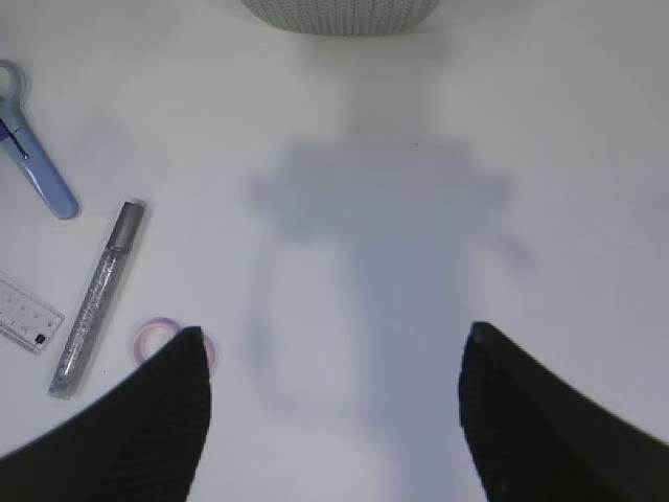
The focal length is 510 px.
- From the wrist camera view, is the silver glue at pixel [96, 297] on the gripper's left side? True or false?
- True.
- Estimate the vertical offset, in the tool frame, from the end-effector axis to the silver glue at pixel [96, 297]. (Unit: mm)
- 101 mm down.
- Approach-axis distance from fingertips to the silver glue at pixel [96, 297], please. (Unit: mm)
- Roughly 185 mm.
